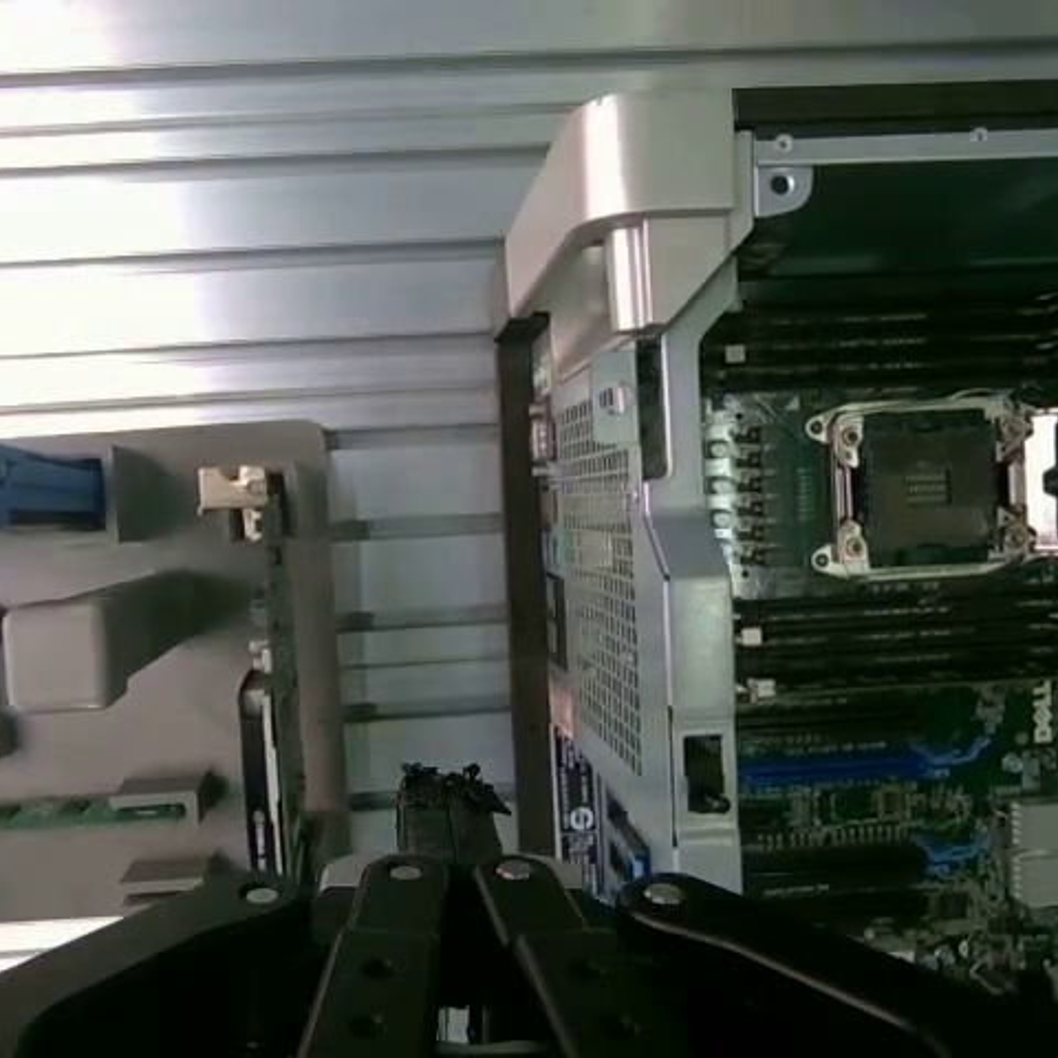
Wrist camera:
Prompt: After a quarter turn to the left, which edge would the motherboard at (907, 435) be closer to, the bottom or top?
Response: top

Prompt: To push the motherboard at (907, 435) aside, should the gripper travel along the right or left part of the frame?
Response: right

